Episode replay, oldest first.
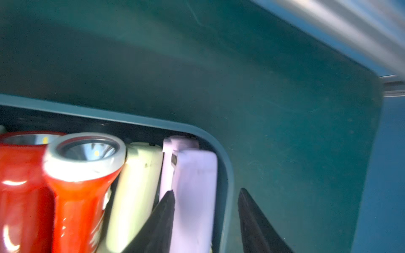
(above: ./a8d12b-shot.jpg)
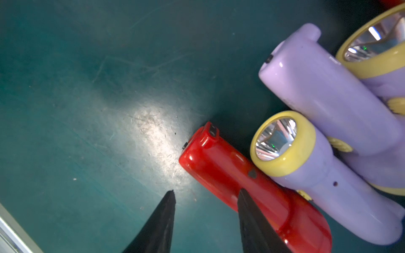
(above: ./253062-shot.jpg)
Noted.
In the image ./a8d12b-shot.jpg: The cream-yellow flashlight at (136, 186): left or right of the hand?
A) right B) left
B
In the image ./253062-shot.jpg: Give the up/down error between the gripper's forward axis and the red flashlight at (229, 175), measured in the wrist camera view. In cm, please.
up by 1.4 centimeters
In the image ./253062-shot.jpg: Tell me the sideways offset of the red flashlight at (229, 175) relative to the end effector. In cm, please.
right by 1.9 centimeters
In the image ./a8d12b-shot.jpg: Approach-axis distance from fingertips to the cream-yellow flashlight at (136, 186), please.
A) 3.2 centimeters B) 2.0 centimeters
A
